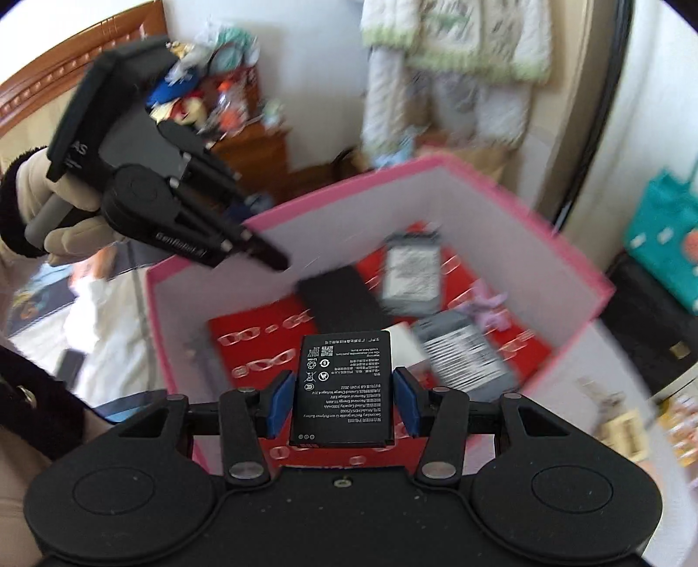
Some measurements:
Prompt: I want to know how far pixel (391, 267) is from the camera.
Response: I'd estimate 32.7 centimetres.

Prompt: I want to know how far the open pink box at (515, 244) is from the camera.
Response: I'd estimate 25.9 centimetres.

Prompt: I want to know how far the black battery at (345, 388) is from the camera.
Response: I'd estimate 12.6 centimetres.

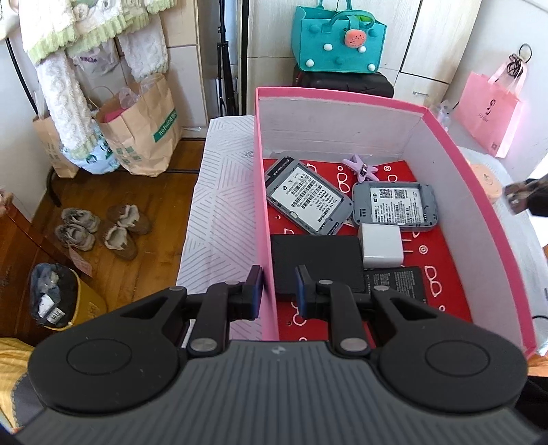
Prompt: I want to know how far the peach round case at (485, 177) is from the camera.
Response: I'd estimate 32.6 centimetres.

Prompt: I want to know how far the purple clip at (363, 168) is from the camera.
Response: I'd estimate 29.6 centimetres.

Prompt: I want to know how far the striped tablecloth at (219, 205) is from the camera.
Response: I'd estimate 27.6 centimetres.

